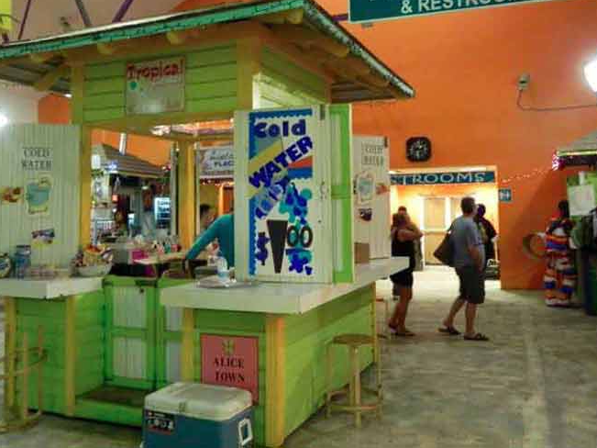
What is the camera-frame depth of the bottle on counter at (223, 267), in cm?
379.5
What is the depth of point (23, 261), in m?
4.348
